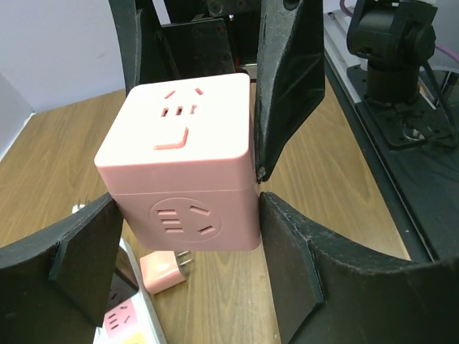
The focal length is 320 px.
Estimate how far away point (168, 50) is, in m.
0.20
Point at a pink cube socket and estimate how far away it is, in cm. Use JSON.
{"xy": [175, 156], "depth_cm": 11.6}
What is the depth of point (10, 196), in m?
0.59
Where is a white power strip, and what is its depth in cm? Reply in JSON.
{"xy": [148, 324], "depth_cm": 30.8}
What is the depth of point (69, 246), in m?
0.09
